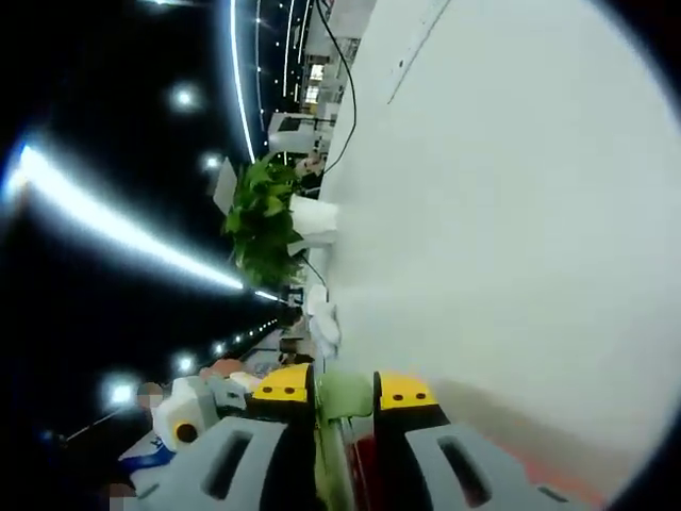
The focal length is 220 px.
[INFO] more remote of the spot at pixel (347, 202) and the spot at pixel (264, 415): The spot at pixel (347, 202).
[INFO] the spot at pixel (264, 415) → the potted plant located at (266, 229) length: 49.7 cm.
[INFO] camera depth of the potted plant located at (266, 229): 50.7 cm.
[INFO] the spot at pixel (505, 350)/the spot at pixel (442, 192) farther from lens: The spot at pixel (442, 192).
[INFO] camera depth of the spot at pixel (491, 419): 7.2 cm.
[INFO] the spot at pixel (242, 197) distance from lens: 46.5 cm.
